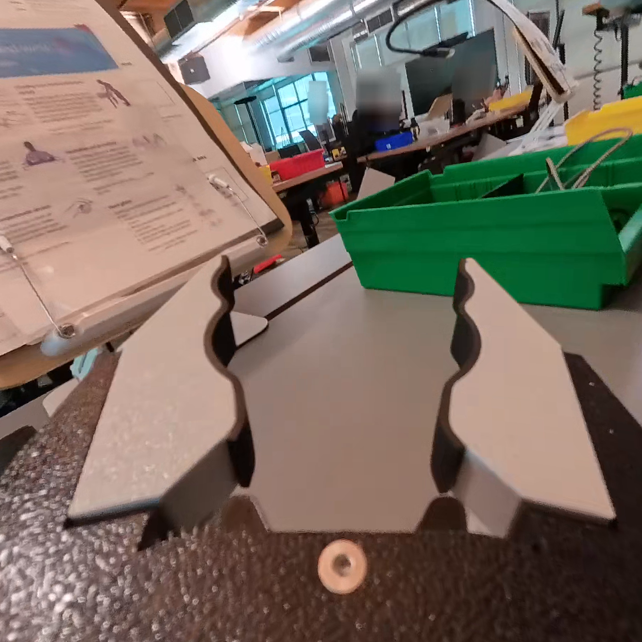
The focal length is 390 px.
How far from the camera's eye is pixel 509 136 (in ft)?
13.942

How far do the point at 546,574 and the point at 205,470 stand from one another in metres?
0.052

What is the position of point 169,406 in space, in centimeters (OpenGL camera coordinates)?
(-2.9, -1.6, -8.0)

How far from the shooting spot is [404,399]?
27.7 centimetres

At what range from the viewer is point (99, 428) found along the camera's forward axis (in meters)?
0.076

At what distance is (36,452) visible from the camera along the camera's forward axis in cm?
7.3

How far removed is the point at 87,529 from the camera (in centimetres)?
6.2

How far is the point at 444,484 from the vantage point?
0.257 feet

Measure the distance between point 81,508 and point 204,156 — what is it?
1.414 ft

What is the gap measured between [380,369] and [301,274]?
0.338 meters

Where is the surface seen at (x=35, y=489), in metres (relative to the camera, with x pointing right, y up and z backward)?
(-0.045, -0.026, -0.067)

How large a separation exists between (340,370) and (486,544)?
0.286m

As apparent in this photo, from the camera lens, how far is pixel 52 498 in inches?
2.59

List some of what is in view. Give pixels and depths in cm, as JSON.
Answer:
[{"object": "green bin", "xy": [485, 235], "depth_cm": 32.6}]

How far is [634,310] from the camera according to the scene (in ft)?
0.933
